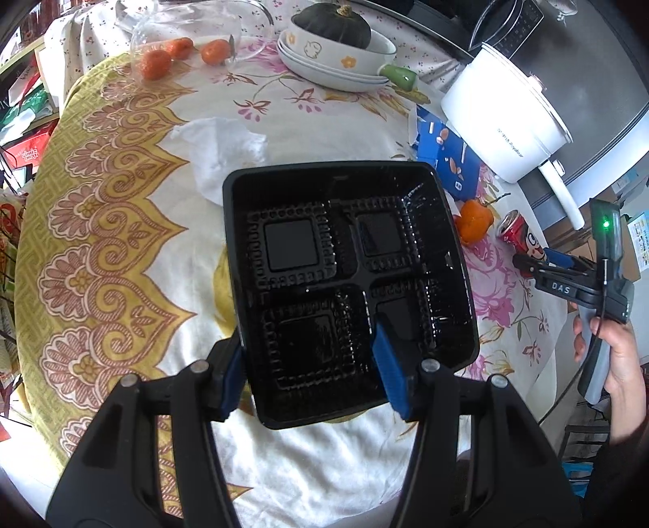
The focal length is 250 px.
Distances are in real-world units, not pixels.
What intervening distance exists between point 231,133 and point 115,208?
4.07 inches

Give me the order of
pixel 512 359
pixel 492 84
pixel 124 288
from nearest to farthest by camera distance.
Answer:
pixel 124 288 → pixel 512 359 → pixel 492 84

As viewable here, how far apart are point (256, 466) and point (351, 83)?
376 mm

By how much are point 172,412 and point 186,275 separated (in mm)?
104

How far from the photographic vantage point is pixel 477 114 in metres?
0.28

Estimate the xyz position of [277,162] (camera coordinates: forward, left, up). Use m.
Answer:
(0.199, 0.031, 0.078)

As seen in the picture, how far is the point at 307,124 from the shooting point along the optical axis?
231 millimetres

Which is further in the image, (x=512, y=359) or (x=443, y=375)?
(x=512, y=359)

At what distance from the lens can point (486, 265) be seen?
0.769 ft

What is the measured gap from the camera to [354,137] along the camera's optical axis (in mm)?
246

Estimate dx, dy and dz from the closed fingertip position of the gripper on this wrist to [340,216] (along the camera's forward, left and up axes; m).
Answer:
(0.004, -0.015, 0.056)

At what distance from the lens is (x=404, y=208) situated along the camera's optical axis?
0.473 ft

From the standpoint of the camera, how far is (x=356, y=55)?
212 millimetres

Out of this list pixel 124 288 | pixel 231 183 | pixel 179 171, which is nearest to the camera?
pixel 231 183

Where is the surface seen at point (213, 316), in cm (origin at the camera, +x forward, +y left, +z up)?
(13.9, 6.0, -3.6)

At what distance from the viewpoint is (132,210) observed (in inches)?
5.66

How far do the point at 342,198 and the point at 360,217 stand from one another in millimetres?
15

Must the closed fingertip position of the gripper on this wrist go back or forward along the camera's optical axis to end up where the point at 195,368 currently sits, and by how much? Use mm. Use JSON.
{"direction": "back", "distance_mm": 58}

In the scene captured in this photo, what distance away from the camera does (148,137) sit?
168 mm

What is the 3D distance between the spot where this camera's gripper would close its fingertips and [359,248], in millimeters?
46

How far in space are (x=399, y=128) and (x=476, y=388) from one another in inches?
12.06

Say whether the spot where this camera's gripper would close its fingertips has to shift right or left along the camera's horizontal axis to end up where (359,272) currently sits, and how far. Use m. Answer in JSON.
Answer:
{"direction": "right", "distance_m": 0.024}

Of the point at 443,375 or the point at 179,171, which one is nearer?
the point at 443,375

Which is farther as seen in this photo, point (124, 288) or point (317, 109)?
point (317, 109)

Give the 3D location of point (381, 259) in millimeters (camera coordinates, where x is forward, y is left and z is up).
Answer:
(133, -37, -2)

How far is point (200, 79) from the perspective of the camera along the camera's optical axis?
0.706ft

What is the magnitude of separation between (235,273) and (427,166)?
0.371 ft
